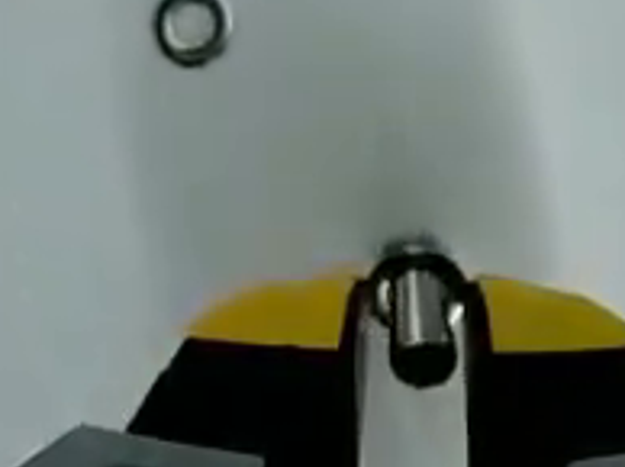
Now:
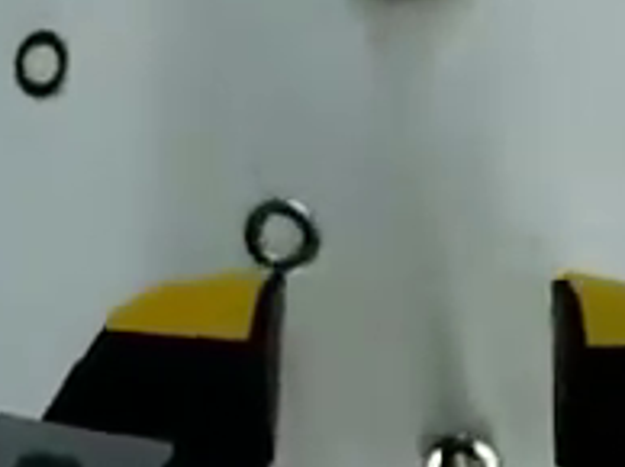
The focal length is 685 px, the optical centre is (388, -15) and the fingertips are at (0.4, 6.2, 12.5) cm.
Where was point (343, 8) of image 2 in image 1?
out of view
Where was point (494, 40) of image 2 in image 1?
out of view
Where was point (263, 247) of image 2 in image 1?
[171, 37]
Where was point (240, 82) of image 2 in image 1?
out of view
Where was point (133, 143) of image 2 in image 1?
out of view
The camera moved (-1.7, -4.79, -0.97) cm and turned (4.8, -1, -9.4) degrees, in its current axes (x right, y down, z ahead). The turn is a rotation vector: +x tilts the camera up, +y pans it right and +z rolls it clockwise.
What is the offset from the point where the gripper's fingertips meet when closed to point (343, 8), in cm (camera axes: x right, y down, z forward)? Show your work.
Same point in image 1: out of view, so can't triangulate
Depth ≈ 17.9 cm
Right of the camera = (x − centre x) × depth ÷ focal length = (343 − 388) × 17.9 ÷ 685 = -1.2 cm
Down from the camera = (y − centre y) × depth ÷ focal length = (8 − (-15)) × 17.9 ÷ 685 = 0.6 cm
Offset = (right, down, depth) − fingertips = (-1.2, 0.6, 17.9) − (0.4, 6.2, 12.5) = (-1.6, -5.6, 5.4) cm
Between the fingers? no
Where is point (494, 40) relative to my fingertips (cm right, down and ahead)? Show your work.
Same point in image 1: out of view, so can't triangulate
Depth ≈ 17.6 cm
Right of the camera = (x − centre x) × depth ÷ focal length = (494 − 388) × 17.6 ÷ 685 = 2.7 cm
Down from the camera = (y − centre y) × depth ÷ focal length = (40 − (-15)) × 17.6 ÷ 685 = 1.4 cm
Offset = (right, down, depth) − fingertips = (2.7, 1.4, 17.6) − (0.4, 6.2, 12.5) = (2.3, -4.8, 5.1) cm
Between the fingers? no
